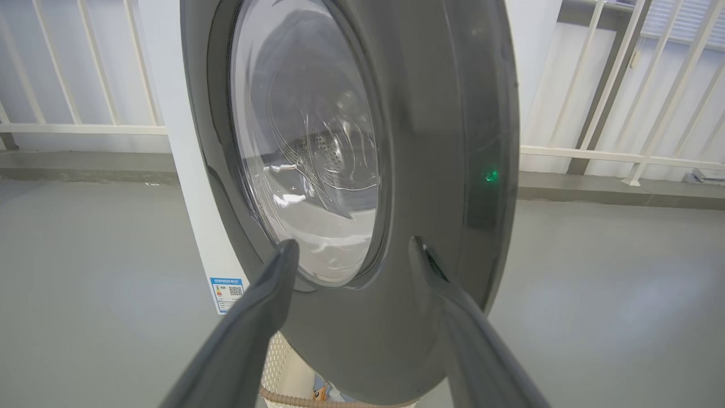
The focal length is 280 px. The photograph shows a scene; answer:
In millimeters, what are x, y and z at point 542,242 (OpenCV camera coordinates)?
(666, 162, 1015)

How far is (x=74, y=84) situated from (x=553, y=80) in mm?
2055

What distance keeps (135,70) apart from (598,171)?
2257 mm

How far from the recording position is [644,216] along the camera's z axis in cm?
125.5

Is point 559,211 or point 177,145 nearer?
point 177,145

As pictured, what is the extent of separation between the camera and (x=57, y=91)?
1.08m

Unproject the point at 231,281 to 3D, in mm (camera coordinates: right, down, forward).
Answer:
(-270, 173, 578)

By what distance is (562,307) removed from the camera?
73.0 centimetres

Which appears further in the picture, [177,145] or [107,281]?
[107,281]

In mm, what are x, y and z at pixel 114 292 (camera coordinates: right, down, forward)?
(-628, 236, 684)

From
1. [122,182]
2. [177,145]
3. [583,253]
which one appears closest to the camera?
[177,145]

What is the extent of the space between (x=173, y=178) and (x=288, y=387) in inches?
41.98

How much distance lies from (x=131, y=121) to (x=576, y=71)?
1.97 m

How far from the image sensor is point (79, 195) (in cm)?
109.6

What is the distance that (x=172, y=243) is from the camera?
2.872 feet

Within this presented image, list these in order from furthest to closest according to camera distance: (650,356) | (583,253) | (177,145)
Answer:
(583,253), (650,356), (177,145)

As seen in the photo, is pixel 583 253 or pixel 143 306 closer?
pixel 143 306

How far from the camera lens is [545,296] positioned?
765mm

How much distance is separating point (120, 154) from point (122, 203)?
1.317 ft

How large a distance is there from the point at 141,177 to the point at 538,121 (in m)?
1.83

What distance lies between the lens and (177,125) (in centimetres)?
43.1

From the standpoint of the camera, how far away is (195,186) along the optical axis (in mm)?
478

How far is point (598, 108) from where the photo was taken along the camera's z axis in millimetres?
1264
